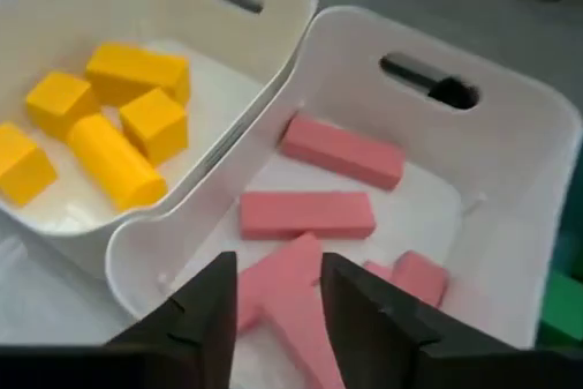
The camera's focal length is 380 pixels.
**Pushing the green block near column 566, row 304 over toward the pink block near column 361, row 157: right or left, camera view?**
left

**If your eyes travel down the frame, which of the pink block near column 361, row 157 or the green block near column 566, row 304 is the final one they meet?**
the green block

**Poking the white bin near column 468, row 211 so it moves away from the image's vertical centre line: right or left side?**
left

**If I nudge the green block near column 566, row 304 away from the pink block near column 361, row 157, which way does it travel in the photo, right or left?**
right

**If you pan a magnifier downward starting at the photo's top edge, which of the green block near column 566, row 304 or the pink block near column 361, row 157 does it pass over first?**
the pink block

**Suppose the white bin near column 468, row 211 gets bumped leftward in the photo. Does that move it toward the centre?**
yes

